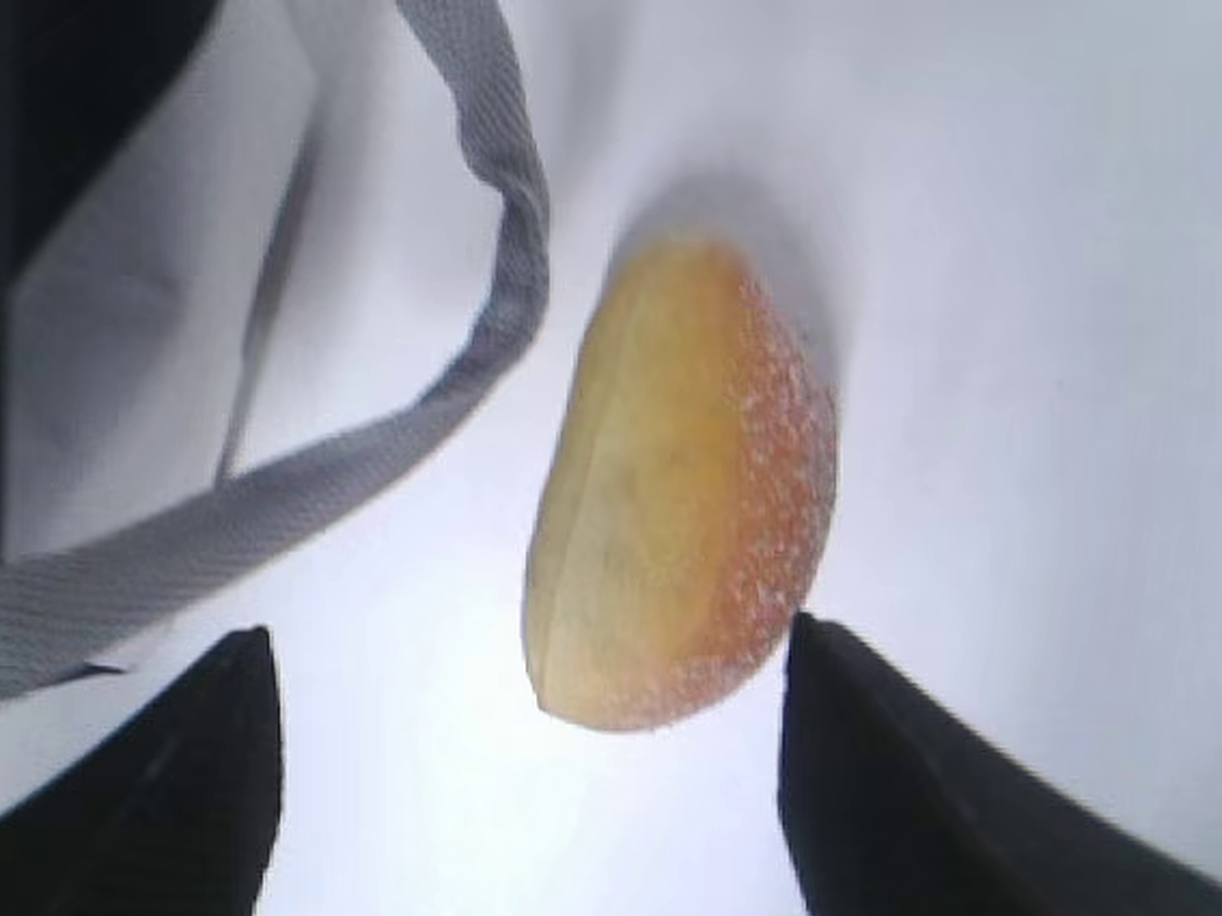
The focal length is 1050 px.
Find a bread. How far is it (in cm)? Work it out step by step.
Position in the image: (684, 486)
Edge pixels: (627, 731), (751, 263)
Size in pixels = √((751 - 627)² + (731 - 263)²) = 484 px
Physical size ≈ 10.6 cm
Distance from the camera = focal length × physical size / size in pixels = 1050 × 10.6 / 484 = 23.0 cm
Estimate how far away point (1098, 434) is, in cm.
25.7
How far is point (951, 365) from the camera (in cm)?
25.8
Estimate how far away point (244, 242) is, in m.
0.273
